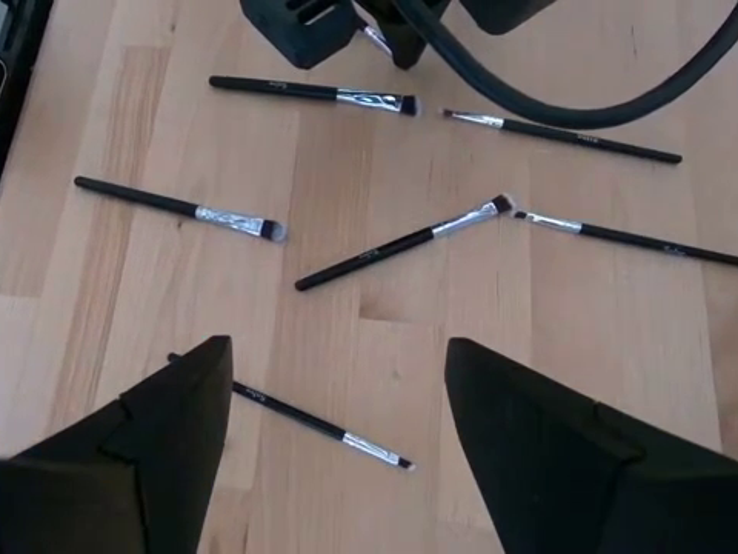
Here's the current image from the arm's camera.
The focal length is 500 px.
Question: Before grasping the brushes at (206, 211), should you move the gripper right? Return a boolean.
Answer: False

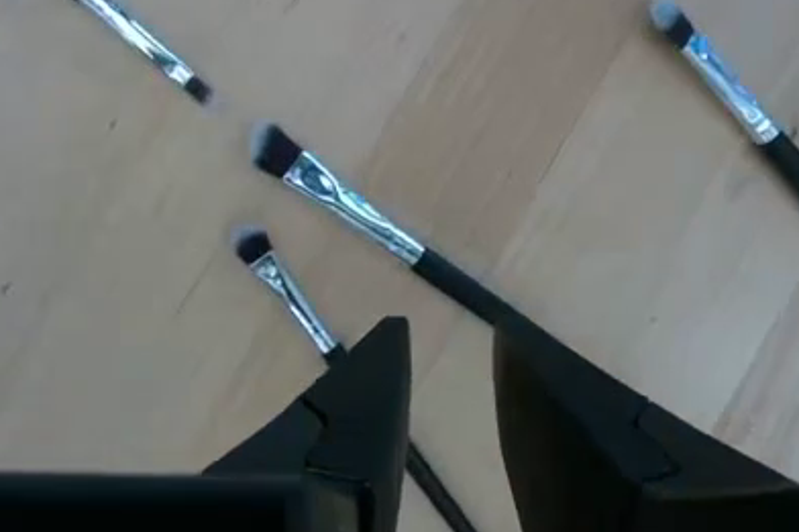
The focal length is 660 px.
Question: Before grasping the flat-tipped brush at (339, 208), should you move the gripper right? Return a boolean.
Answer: False

